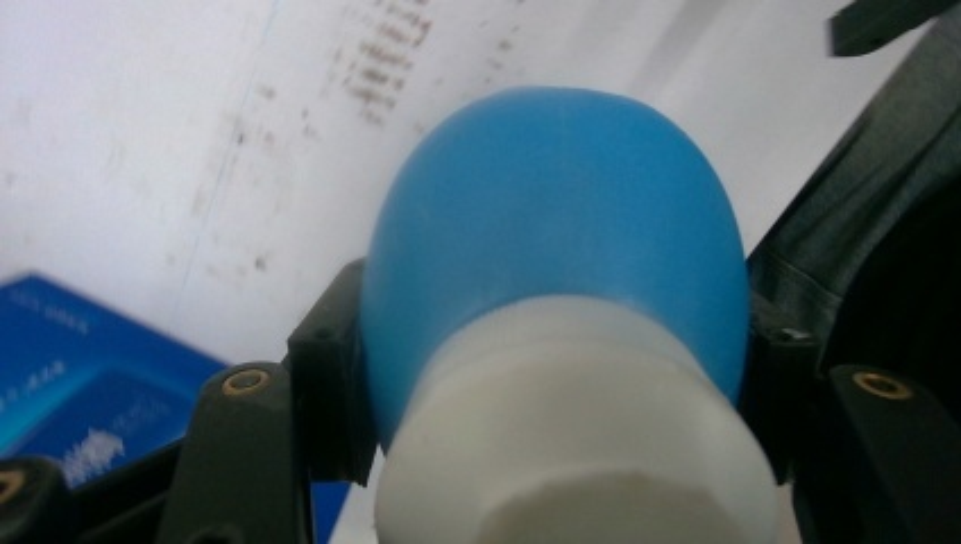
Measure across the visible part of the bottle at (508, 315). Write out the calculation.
Physical span ≈ 6.5 cm
Edge pixels: (361, 317), (746, 314)
Span in pixels = sqrt((746 - 361)^2 + (317 - 314)^2) = 385 px
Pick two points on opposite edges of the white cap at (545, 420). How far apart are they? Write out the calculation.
Physical span ≈ 3.7 cm
Edge pixels: (404, 420), (740, 420)
Span in pixels = 740 - 404 = 336 px
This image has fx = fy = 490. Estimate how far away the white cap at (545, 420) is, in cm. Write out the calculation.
Distance from the camera = focal length * physical span / span in pixels = 490 * 3.7 / 336 = 5.4 cm
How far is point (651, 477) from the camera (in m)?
0.047
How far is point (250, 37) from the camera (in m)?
0.263
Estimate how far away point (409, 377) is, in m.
0.077
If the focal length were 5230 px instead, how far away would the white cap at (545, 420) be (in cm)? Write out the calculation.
Distance from the camera = focal length * physical span / span in pixels = 5230 * 3.7 / 336 = 57.6 cm
